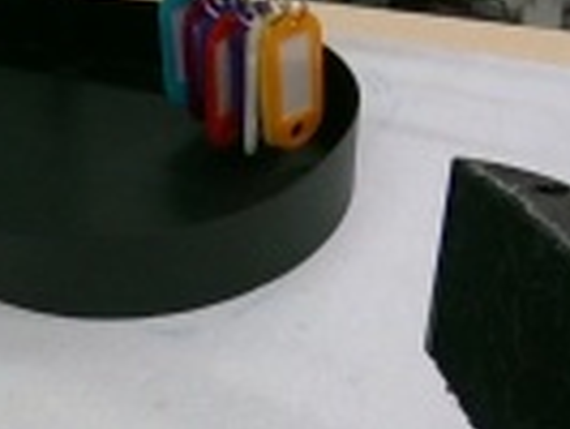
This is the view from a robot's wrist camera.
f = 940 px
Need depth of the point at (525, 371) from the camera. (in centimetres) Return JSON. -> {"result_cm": 9.7}
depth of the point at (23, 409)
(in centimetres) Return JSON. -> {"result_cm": 23.7}
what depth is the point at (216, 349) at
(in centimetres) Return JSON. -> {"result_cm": 25.7}
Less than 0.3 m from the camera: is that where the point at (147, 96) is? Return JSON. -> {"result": false}
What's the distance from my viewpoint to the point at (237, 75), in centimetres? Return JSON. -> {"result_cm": 30.5}
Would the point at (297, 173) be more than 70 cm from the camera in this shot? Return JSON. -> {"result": false}
